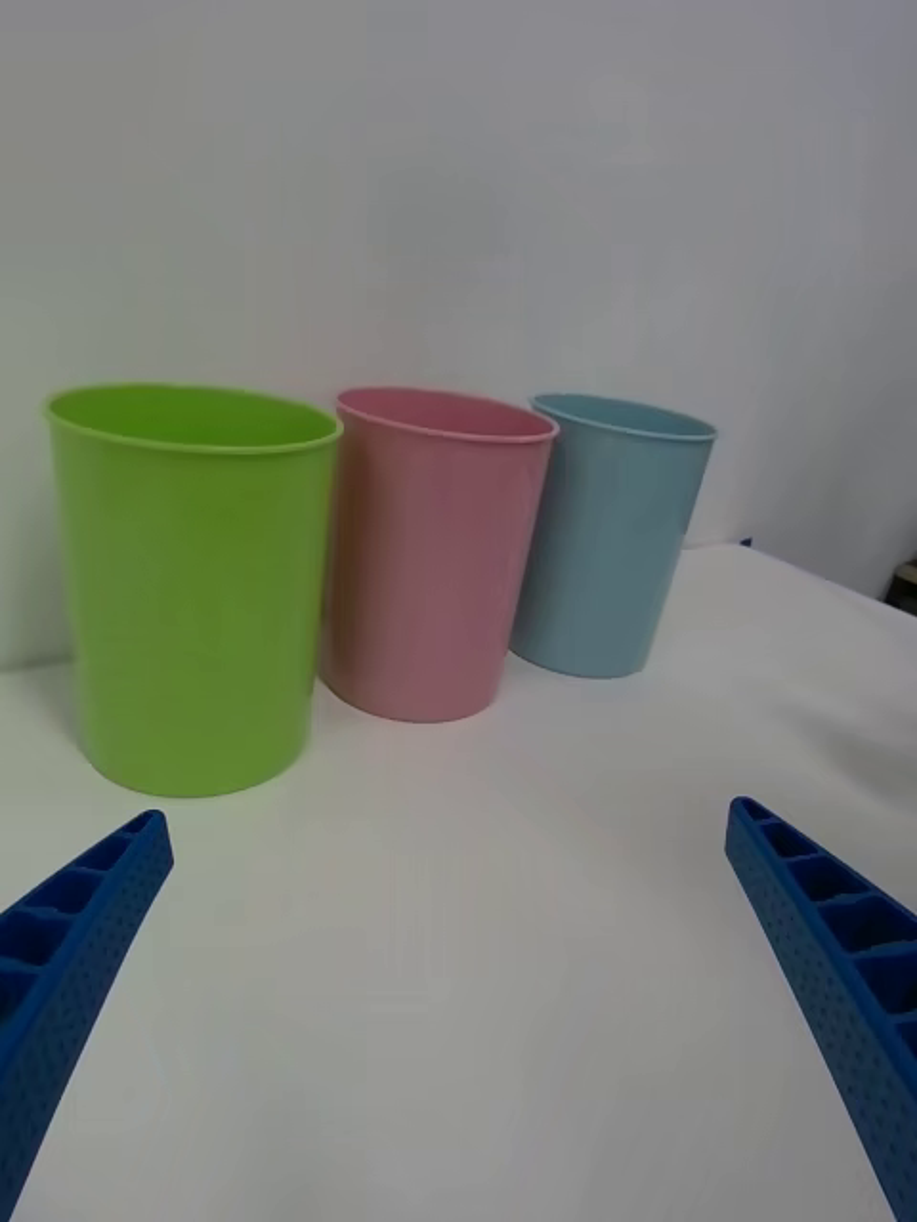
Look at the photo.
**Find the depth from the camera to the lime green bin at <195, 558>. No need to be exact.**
The lime green bin at <195, 558> sits about 383 mm away.

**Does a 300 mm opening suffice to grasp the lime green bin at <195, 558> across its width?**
Yes

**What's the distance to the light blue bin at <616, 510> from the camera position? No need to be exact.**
That's 578 mm.

